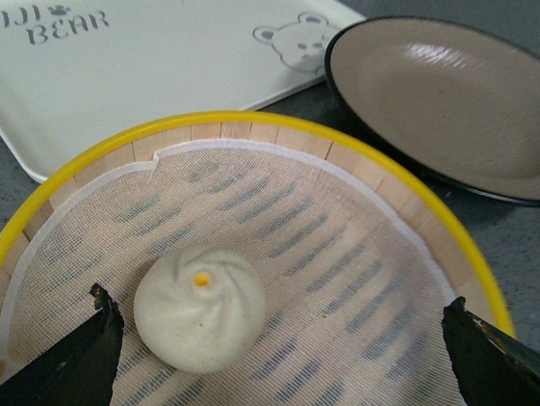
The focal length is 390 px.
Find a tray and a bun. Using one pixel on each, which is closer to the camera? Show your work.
Tray: at (131, 72), depth ~ 33.4 cm
Bun: at (199, 309), depth ~ 15.1 cm
Compare the depths: 15.1 < 33.4
Answer: bun
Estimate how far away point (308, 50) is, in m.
0.385
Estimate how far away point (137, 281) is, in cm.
18.6
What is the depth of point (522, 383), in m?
0.074
